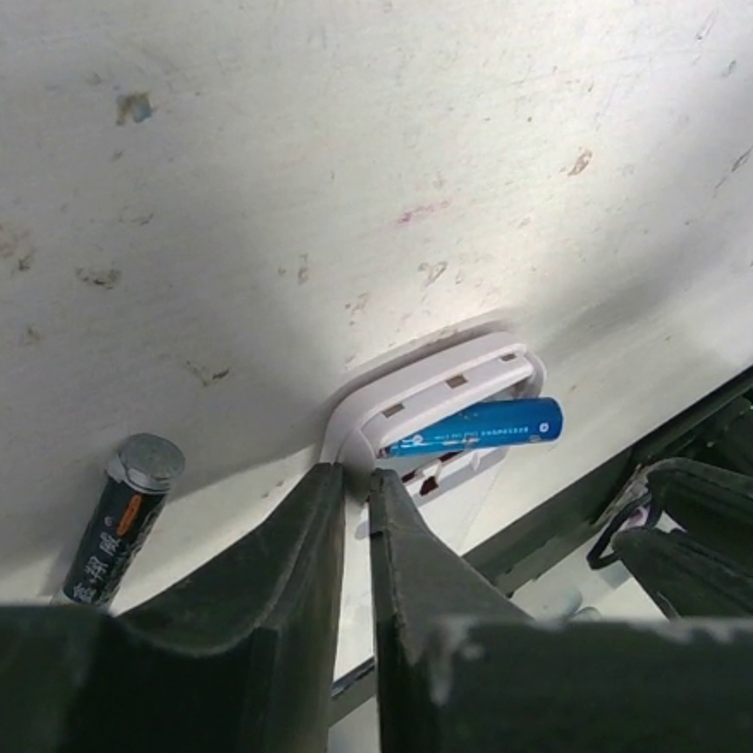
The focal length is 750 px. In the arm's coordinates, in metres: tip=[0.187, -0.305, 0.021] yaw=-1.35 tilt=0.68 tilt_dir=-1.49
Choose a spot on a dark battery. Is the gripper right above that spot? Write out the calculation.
Dark battery: at (146, 466)
Spot straight below the gripper: (318, 433)
Error right in the picture ≈ -0.034 m
Error up in the picture ≈ 0.032 m (measured in the arm's xy plane; from this camera angle, the point appears below the landing spot)
Picture right, in the arm's axes = (cos(yaw), sin(yaw)) = (cos(-1.35), sin(-1.35)) = (0.219, -0.976)
Picture up, in the arm's axes = (-sin(yaw), cos(yaw)) = (0.976, 0.219)
Move = error right · picture right + error up · picture up = -0.034 · (0.219, -0.976) + 0.032 · (0.976, 0.219) = (0.024, 0.040) m
Target = tip + move = (0.187, -0.305) + (0.024, 0.040) = (0.211, -0.265) m
Length of the move = √(0.024² + 0.040²) = 0.047 m
Lined up (within 0.02 m)? 0.047 ≥ 0.02, so no
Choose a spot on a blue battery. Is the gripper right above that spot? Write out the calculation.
Blue battery: at (511, 420)
Spot straight below the gripper: (318, 433)
Error right in the picture ≈ 0.036 m
Error up in the picture ≈ -0.004 m
Picture right, in the arm's axes = (cos(yaw), sin(yaw)) = (cos(-1.35), sin(-1.35)) = (0.219, -0.976)
Picture up, in the arm's axes = (-sin(yaw), cos(yaw)) = (0.976, 0.219)
Move = error right · picture right + error up · picture up = 0.036 · (0.219, -0.976) + (-0.004) · (0.976, 0.219) = (0.004, -0.036) m
Target = tip + move = (0.187, -0.305) + (0.004, -0.036) = (0.191, -0.341) m
Length of the move = √(0.004² + (-0.036)²) = 0.036 m
Lined up (within 0.02 m)? 0.036 ≥ 0.02, so no
